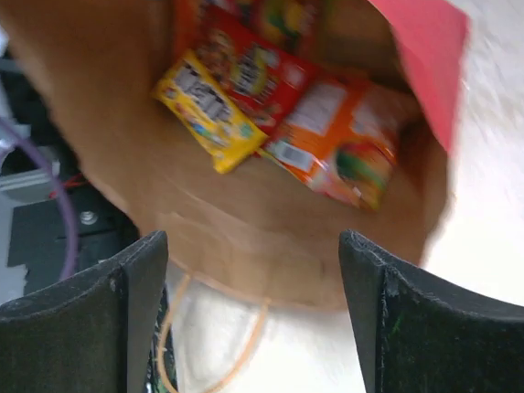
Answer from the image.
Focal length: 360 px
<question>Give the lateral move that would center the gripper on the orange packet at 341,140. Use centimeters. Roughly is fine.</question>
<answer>Right by 9 centimetres</answer>
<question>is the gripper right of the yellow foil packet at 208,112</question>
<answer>Yep</answer>
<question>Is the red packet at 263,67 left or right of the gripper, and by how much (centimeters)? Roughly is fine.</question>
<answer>Right by 1 centimetre</answer>
